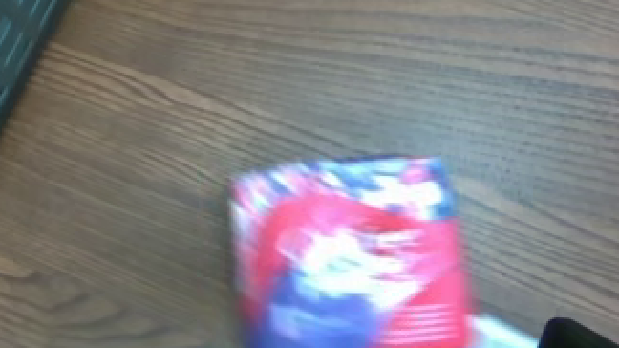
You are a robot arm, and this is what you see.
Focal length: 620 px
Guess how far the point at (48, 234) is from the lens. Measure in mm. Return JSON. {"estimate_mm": 428}
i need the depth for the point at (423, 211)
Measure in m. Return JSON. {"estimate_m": 0.380}
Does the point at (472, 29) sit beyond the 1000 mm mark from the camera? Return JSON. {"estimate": false}
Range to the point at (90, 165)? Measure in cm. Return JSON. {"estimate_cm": 43.3}
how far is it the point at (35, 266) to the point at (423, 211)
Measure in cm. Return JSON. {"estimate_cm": 26.9}
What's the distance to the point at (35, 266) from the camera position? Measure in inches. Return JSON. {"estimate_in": 16.8}
